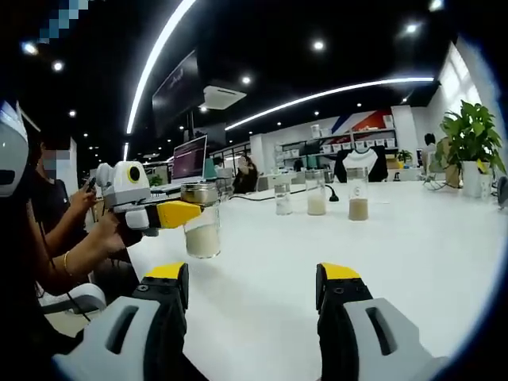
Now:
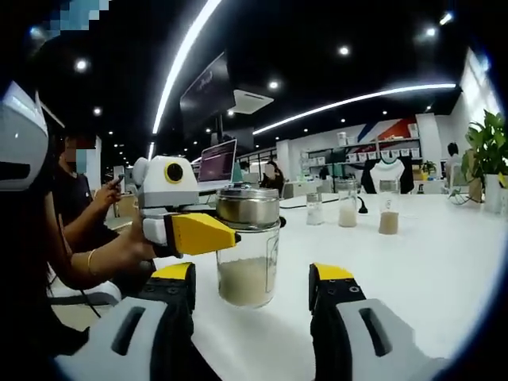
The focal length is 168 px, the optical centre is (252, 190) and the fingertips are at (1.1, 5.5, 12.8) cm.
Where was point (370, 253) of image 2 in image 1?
[338, 239]
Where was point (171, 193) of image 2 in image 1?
[133, 191]
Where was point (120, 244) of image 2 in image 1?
[89, 241]
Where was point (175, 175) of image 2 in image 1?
[136, 176]
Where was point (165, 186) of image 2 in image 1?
[128, 186]
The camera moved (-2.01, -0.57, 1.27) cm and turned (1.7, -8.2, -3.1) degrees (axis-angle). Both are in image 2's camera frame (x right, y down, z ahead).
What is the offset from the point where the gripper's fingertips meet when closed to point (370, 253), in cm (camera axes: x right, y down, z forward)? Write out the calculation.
Match in image 1: (338, 239)
Lens distortion: too large to triangulate
Estimated depth ≈ 22.7 cm
Right of the camera ≈ 20.9 cm
Down from the camera ≈ 11.1 cm
Offset = (right, down, depth) - fingertips = (20.9, 11.1, 22.7) - (1.1, 5.5, 12.8) = (19.8, 5.6, 9.9) cm
Between the fingers? no
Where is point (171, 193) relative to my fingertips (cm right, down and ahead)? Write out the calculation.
Match in image 1: (133, 191)
Lens distortion: too large to triangulate
Estimated depth ≈ 18.0 cm
Right of the camera ≈ -9.4 cm
Down from the camera ≈ 0.3 cm
Offset = (right, down, depth) - fingertips = (-9.4, 0.3, 18.0) - (1.1, 5.5, 12.8) = (-10.5, -5.2, 5.2) cm
Between the fingers? no
